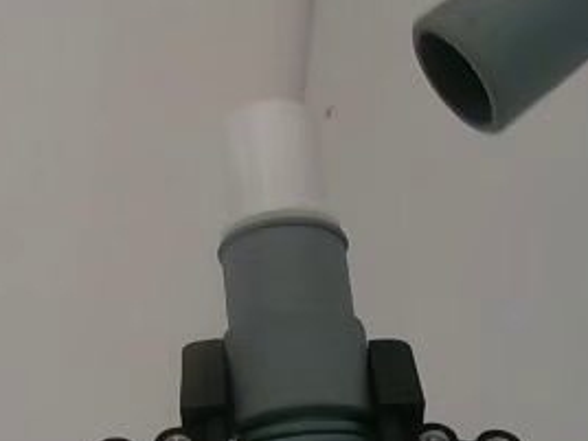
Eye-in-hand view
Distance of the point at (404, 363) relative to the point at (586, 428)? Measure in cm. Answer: approx. 17.6 cm
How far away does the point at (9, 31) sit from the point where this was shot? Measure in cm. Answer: approx. 52.1 cm
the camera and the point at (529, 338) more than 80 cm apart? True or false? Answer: false
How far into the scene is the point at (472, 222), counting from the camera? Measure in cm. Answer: approx. 39.1 cm
